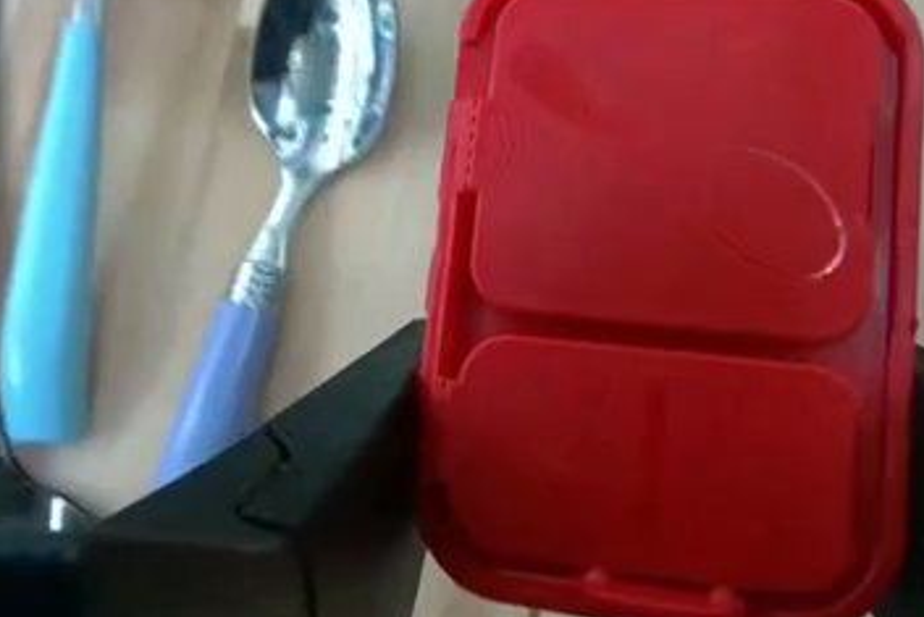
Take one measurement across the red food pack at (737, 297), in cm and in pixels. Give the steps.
Real size: about 4.6 cm
Edges: (429, 286), (917, 304)
Apparent size = sqrt((917 - 429)^2 + (304 - 286)^2) = 488 px
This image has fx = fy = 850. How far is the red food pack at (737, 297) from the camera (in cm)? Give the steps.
Depth = focal length * real size / apparent size = 850 * 4.6 / 488 = 8.0 cm
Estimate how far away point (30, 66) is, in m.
0.20
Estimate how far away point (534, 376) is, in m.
0.08
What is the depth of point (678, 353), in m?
0.08
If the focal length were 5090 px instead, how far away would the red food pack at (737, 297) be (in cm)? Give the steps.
Depth = focal length * real size / apparent size = 5090 * 4.6 / 488 = 48.0 cm
